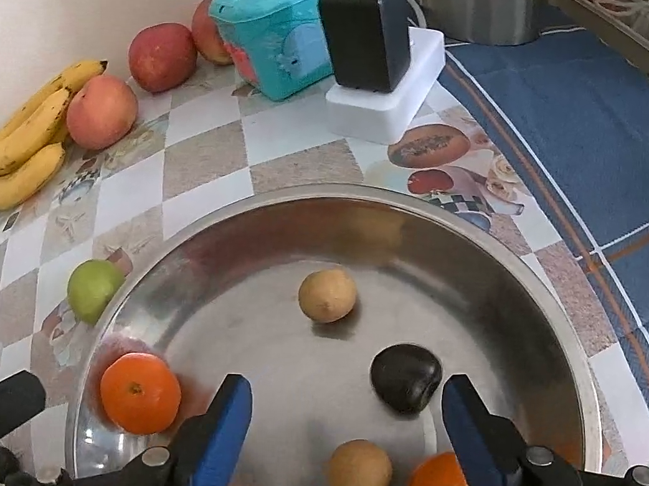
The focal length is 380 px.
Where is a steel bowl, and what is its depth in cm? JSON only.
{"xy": [551, 305], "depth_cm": 13.2}
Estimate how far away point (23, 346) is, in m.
0.210
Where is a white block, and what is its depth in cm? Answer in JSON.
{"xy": [375, 111], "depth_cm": 20.9}
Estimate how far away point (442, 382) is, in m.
0.158
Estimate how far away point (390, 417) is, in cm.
15.7
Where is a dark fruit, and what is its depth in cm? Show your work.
Location: (405, 379)
Endpoints: (385, 405), (422, 346)
Size in pixels = √((422 − 385)² + (405 − 346)²) = 70 px
Actual size ≈ 2.8 cm
Distance from the camera = focal length × actual size / size in pixels = 380 × 2.8 / 70 = 15.2 cm
